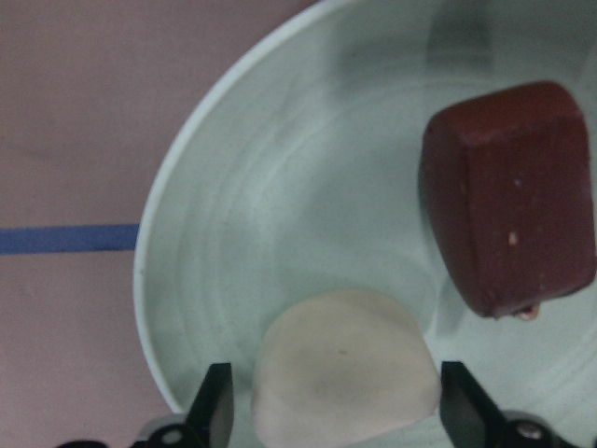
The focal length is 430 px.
Along the camera's viewing axis, the dark reddish-brown bun at (x=508, y=196) is 10.4cm out.
Seen from the camera, of the surface at (x=346, y=309) and the surface at (x=376, y=42) the further one is the surface at (x=346, y=309).
The cream-white bun at (x=345, y=372) lies at roughly 12.7cm from the camera.
Comparing how far the surface at (x=404, y=365) and the surface at (x=20, y=423) are from the camera, the nearer is the surface at (x=404, y=365).
The z-distance from the camera to the surface at (x=459, y=420) is 13.3cm.
The straight-line distance between the surface at (x=464, y=128) and the cream-white bun at (x=345, y=372) is 7.6cm.
Looking through the camera, the surface at (x=206, y=239) is about 14.3cm away.
The range from the camera to the surface at (x=464, y=128) is 10.3cm.
